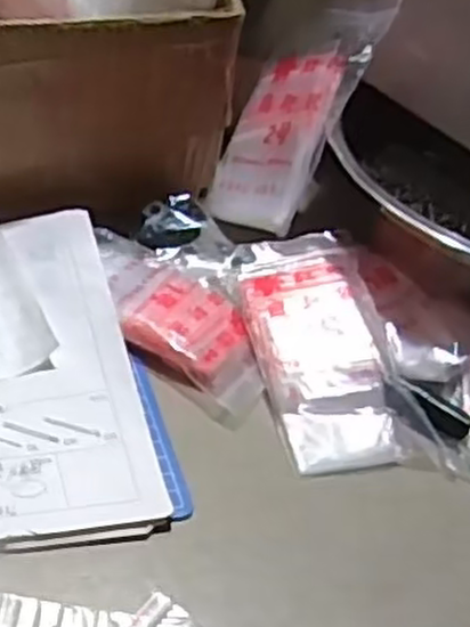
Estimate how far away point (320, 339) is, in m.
0.429
